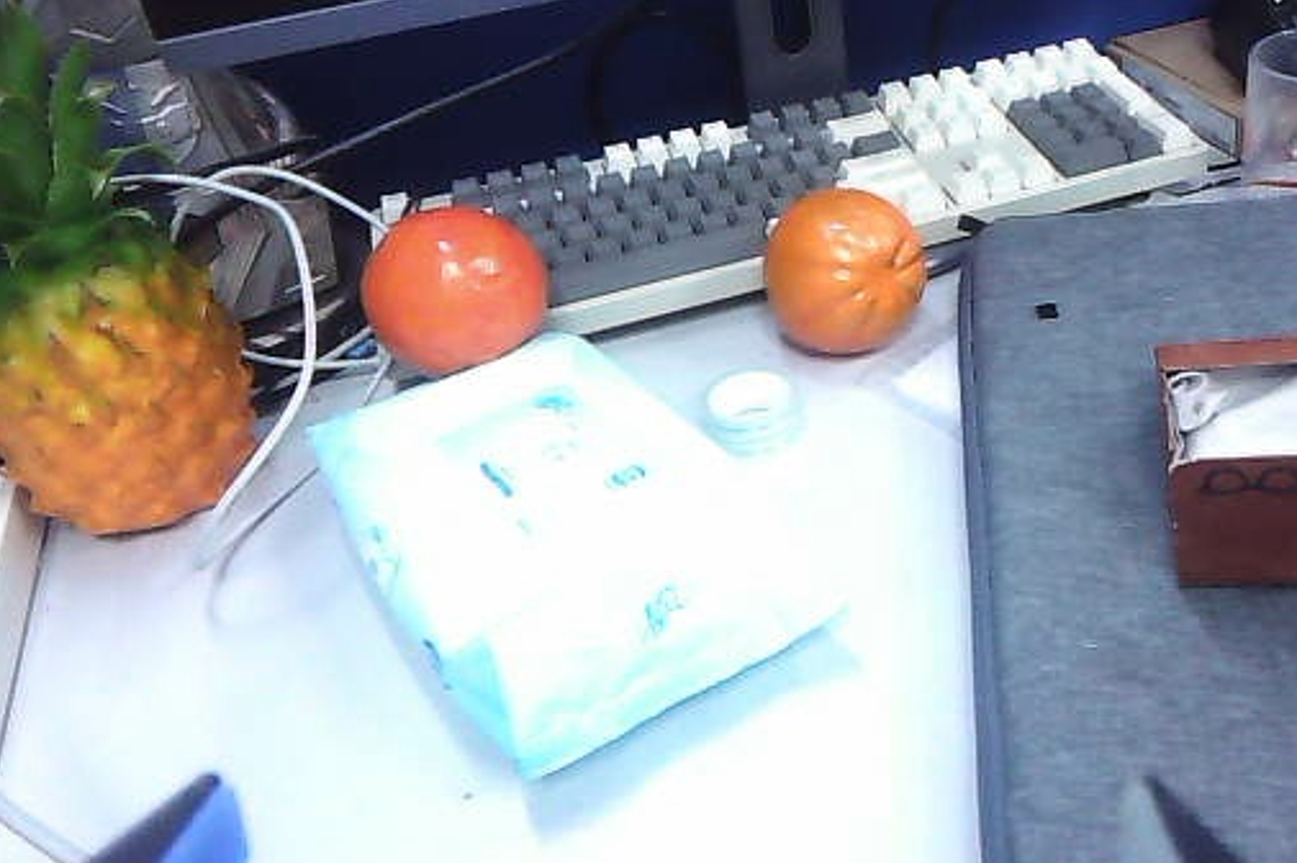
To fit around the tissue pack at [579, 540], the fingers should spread 12.7 cm.
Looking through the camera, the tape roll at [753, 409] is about 49.8 cm away.
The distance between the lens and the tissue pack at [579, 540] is 39.6 cm.
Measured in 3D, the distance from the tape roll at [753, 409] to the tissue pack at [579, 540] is 12.2 cm.
